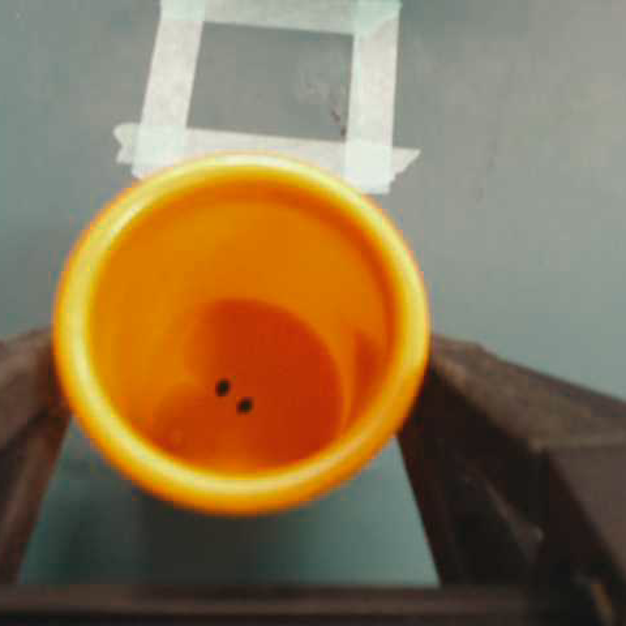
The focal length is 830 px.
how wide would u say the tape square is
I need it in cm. The estimated width of the tape square is 3.8 cm.
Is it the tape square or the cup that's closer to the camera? Of the cup and the tape square, the one nearer the lens is the cup.
